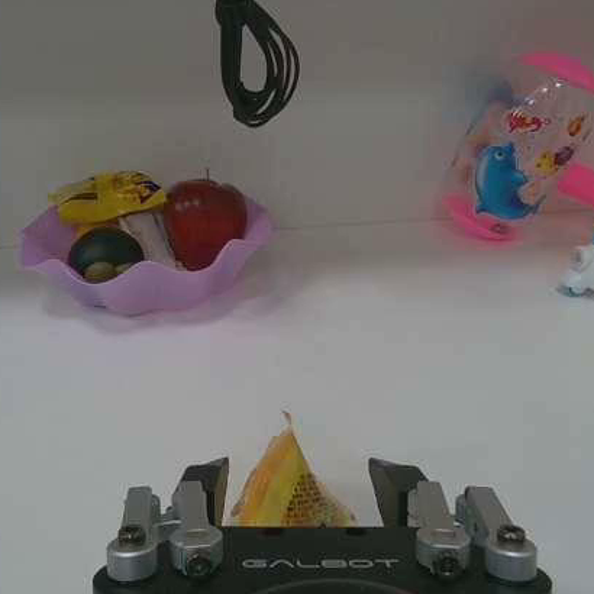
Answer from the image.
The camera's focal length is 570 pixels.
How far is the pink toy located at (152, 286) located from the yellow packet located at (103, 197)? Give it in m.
About 0.115m
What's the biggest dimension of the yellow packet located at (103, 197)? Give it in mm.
About 86mm
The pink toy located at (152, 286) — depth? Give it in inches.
About 17.0in
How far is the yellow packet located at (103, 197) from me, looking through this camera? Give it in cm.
About 48.9cm
